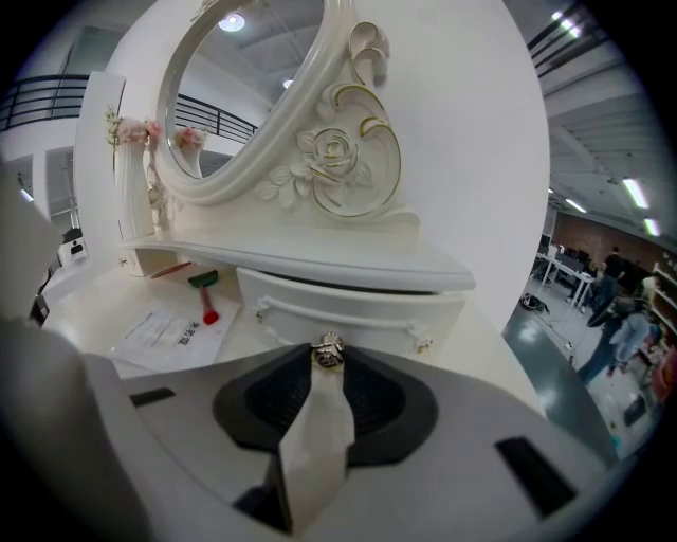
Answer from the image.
farther item, the spot at 381,237 vs the small drawer at 349,315: The spot at 381,237
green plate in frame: No
